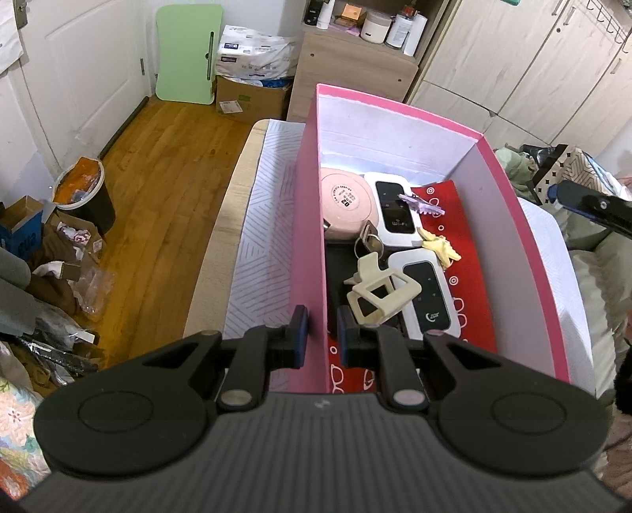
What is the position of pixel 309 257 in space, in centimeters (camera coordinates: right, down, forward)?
(-0.7, 0.9, 17.7)

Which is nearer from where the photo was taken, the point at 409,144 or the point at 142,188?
the point at 409,144

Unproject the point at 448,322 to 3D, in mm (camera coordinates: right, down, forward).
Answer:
(121, 75, 254)

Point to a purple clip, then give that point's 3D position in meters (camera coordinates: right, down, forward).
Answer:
[421, 203], at (0.110, -0.043, 0.309)

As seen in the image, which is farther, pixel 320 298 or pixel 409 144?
pixel 409 144

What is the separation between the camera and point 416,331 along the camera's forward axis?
24.2cm

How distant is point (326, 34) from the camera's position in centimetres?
89.8

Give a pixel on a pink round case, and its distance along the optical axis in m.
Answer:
(346, 199), 0.275 m

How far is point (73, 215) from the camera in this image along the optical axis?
2.501 ft

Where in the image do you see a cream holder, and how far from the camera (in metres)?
(379, 294), 0.225 metres

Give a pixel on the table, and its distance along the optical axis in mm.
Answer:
[550, 240], 424 mm

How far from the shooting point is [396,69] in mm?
970

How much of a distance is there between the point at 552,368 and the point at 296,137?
0.38m

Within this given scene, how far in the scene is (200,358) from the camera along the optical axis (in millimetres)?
75

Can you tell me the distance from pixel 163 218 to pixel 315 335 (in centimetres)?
110.0

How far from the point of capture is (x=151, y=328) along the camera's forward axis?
32.47 inches

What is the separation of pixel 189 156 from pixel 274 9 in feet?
2.68

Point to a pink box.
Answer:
[308, 221]

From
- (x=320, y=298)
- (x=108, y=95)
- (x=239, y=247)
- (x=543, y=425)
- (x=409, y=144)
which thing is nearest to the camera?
(x=543, y=425)

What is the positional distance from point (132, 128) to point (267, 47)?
2.692ft

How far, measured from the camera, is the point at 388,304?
0.21 metres

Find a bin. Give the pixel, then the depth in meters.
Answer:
[85,193], 0.746 meters

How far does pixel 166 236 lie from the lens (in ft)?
3.29
